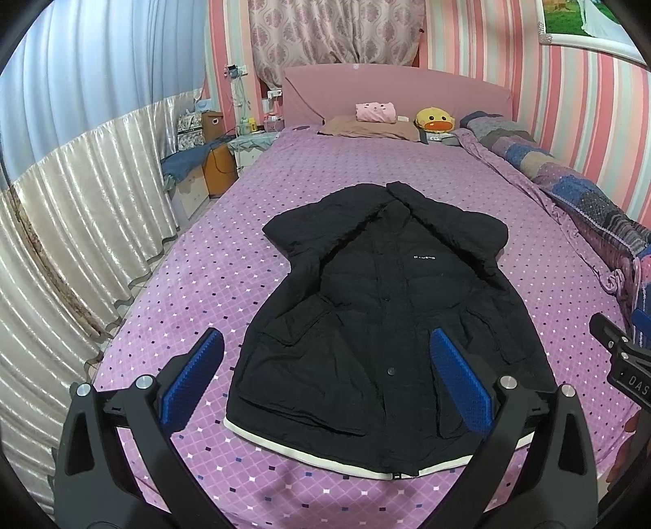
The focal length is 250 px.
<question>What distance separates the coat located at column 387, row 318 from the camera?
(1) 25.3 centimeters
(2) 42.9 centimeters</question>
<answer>2</answer>
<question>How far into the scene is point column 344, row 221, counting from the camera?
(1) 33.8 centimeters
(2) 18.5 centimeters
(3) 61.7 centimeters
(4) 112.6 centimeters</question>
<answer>3</answer>
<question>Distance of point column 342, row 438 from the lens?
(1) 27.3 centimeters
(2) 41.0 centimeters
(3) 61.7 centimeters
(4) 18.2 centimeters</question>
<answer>1</answer>
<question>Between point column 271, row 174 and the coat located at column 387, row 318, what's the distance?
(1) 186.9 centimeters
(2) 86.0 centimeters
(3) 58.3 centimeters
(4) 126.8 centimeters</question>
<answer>2</answer>
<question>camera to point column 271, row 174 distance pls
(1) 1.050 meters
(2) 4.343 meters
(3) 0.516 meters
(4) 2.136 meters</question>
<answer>1</answer>
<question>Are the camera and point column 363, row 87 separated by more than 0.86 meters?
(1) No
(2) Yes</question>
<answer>2</answer>
